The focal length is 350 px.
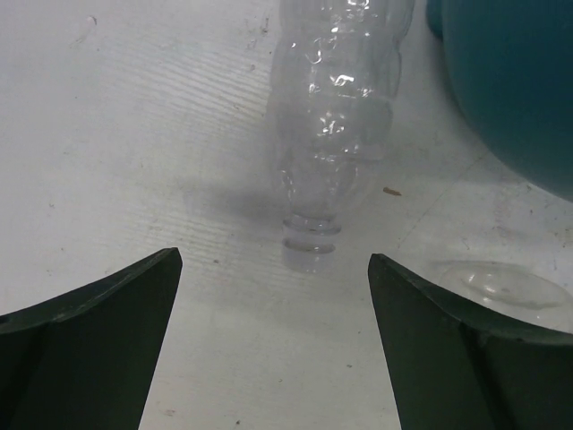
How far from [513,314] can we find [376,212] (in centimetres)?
12.9

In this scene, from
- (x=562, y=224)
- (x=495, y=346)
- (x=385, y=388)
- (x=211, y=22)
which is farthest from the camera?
(x=385, y=388)

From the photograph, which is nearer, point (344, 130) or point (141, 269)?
point (141, 269)

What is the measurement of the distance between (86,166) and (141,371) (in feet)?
0.501

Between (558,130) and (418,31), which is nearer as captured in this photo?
(558,130)

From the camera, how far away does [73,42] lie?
0.650ft

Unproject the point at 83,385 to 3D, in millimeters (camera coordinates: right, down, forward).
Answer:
(-47, 39, 81)

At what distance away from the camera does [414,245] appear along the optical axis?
0.769ft

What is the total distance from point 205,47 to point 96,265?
0.511 feet

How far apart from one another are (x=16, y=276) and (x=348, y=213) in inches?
8.90

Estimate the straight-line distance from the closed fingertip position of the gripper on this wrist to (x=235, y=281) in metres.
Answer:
0.097

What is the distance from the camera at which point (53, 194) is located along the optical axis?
0.221 metres

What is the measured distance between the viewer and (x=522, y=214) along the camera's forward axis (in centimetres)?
23.0

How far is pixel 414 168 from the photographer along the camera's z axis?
0.725ft

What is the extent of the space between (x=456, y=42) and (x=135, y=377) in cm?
18.7

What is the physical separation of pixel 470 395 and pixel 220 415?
246 millimetres

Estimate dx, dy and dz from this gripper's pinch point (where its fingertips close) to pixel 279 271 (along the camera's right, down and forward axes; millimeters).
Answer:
(2, 18, 88)

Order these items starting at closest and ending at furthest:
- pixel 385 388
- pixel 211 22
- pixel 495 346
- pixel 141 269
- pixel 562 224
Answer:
pixel 495 346
pixel 141 269
pixel 211 22
pixel 562 224
pixel 385 388

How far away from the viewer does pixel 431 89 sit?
0.208 metres

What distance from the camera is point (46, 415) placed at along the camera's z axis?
72mm

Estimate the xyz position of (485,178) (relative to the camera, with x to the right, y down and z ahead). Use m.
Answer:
(0.129, -0.026, 0.223)

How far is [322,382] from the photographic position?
0.858 feet

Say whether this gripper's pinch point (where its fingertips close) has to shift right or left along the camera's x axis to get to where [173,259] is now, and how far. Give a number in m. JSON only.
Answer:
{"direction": "left", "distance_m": 0.041}

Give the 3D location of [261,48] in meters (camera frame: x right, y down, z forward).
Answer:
(-0.013, -0.098, 0.201)

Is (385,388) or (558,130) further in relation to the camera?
(385,388)

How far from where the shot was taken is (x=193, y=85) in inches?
8.09

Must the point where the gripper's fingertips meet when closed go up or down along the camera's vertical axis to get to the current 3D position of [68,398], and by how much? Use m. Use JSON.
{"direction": "down", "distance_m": 0.022}
